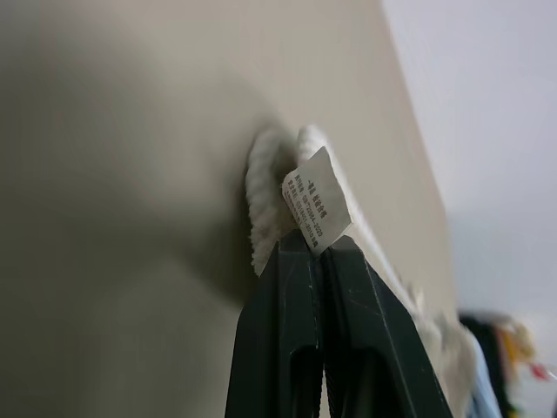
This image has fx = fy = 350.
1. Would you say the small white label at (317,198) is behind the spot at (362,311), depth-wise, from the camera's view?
yes
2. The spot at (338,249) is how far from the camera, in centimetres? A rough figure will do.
~8cm
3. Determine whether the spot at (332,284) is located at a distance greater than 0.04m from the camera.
yes
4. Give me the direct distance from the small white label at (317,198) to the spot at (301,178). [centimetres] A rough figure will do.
~1cm
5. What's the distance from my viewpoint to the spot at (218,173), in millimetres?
~127mm
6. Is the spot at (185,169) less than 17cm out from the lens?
yes
